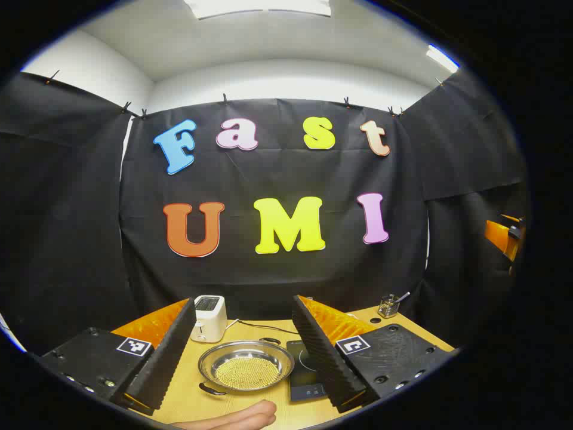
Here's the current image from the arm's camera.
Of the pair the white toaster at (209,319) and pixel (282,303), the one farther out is pixel (282,303).
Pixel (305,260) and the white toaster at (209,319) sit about 54.1 centimetres from each other.
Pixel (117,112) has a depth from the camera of 69.1 centimetres.
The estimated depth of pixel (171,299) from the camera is 74.9 centimetres.
